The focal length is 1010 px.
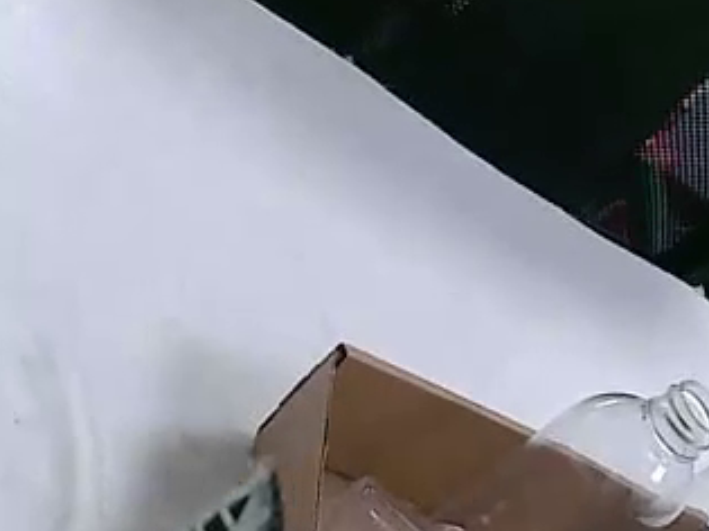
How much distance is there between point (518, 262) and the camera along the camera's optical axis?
1.530ft

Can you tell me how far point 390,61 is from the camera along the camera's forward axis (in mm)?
606

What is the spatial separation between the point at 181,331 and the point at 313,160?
0.416 feet

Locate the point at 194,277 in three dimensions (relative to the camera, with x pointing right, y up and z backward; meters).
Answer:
(-0.054, -0.004, -0.343)

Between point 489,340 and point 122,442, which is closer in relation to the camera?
point 122,442

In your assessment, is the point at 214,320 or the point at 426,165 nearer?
the point at 214,320

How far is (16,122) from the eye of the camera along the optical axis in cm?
34.2

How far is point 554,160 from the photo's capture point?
24.46 inches

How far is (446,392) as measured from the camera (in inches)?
11.68

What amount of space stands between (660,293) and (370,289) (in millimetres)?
205

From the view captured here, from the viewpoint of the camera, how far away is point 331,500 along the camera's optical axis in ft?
1.02

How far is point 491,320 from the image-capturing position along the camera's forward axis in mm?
426

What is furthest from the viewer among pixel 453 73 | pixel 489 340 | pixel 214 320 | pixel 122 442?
pixel 453 73

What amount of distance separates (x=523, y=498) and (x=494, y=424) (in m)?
0.04

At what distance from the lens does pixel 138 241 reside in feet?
1.11

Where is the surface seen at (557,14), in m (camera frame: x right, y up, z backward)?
(0.111, 0.137, -0.559)

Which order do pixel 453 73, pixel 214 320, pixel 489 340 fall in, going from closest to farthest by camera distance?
pixel 214 320 < pixel 489 340 < pixel 453 73

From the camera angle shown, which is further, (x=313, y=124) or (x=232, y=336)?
(x=313, y=124)

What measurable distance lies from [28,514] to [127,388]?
0.05 m

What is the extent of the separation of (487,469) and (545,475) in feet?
0.06

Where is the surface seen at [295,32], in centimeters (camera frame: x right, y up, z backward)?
(-2.8, 11.0, -48.3)

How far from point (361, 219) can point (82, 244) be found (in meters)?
0.13

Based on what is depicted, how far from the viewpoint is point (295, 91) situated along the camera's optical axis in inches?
17.77
